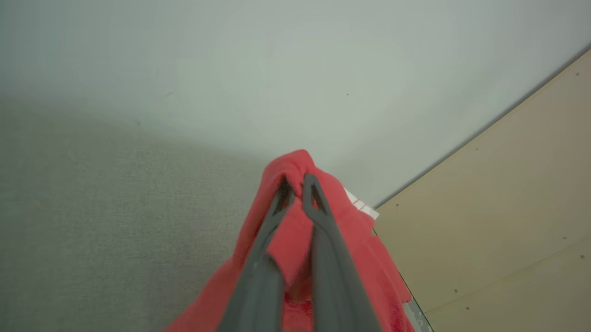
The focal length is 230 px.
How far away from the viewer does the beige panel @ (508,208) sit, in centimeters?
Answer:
81.3 cm
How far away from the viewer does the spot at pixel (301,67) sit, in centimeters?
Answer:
51.5 cm
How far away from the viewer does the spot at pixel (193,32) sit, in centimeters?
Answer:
37.9 cm
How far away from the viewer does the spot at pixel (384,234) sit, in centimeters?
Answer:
132.0 cm
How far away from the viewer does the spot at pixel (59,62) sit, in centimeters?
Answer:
32.8 cm
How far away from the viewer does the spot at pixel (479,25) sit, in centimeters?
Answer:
54.8 cm
